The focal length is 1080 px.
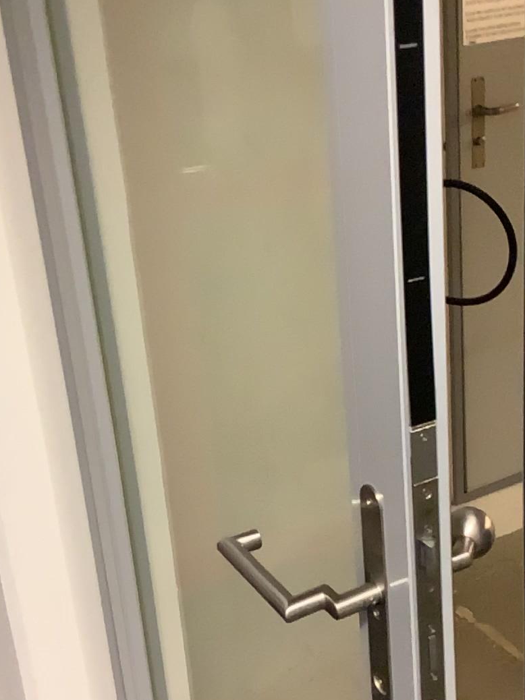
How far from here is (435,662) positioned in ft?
3.02

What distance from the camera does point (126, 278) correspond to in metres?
1.73

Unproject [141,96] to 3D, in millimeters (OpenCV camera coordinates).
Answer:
(-194, -408, 1740)

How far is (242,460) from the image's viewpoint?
205 cm

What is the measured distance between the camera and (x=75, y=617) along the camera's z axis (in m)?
2.05

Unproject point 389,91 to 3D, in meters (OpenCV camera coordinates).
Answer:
(0.09, -0.19, 0.77)

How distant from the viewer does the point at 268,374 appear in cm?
204

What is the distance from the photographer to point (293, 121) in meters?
1.93

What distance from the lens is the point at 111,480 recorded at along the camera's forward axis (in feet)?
5.84

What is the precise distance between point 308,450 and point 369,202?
4.59 ft

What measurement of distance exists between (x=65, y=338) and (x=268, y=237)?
46cm

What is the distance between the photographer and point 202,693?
2145mm

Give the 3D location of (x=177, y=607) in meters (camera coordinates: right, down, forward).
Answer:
(-0.16, 0.49, 2.06)

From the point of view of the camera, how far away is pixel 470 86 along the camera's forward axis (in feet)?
9.17
